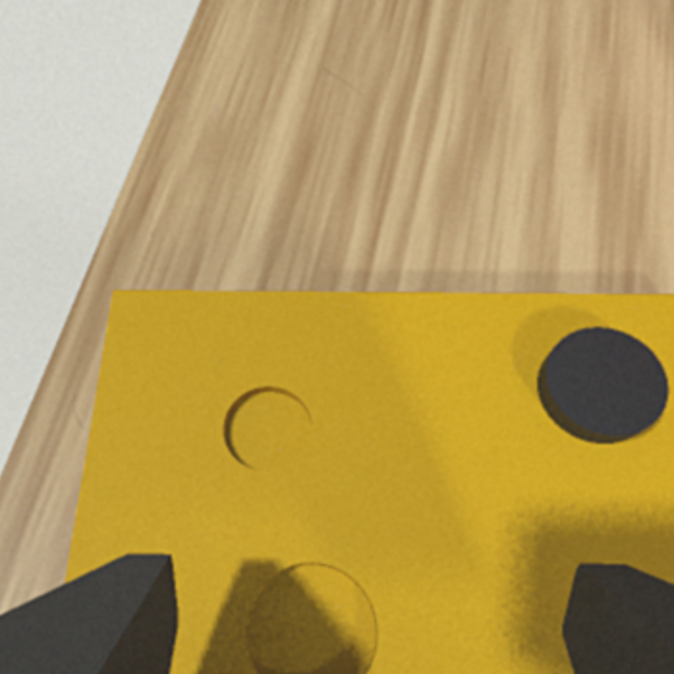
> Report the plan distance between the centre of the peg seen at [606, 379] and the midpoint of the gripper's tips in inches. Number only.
3
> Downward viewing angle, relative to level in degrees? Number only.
63
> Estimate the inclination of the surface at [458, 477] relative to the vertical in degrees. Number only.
90
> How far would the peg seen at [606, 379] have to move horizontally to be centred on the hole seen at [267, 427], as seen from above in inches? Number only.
3
